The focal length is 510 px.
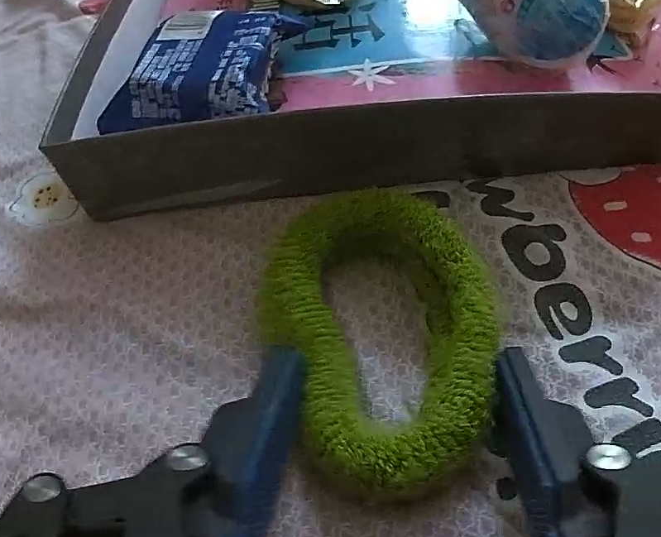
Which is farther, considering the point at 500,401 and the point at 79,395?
the point at 79,395

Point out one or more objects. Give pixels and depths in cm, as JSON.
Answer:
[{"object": "blue snack packet", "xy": [193, 70], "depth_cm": 16.5}, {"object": "shallow grey box", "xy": [412, 157], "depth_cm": 15.5}]

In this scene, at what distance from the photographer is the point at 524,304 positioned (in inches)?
5.35

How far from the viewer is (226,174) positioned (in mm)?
157

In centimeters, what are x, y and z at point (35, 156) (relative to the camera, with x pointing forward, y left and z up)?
(18.8, 12.7, 4.4)

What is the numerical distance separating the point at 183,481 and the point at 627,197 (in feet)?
0.511

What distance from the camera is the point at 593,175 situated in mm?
158

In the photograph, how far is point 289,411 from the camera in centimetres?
10.6

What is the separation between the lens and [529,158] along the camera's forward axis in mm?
157

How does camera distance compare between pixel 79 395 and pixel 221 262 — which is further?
pixel 221 262

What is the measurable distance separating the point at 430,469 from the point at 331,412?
0.025m

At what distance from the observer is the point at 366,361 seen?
5.12 inches

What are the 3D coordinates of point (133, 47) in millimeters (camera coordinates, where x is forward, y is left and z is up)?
(209, 94, 99)

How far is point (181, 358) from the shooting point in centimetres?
13.4

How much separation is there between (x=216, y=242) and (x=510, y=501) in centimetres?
11.1

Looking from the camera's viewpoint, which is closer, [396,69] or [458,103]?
[458,103]

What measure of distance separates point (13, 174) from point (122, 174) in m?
0.073

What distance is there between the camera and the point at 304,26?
0.619 ft
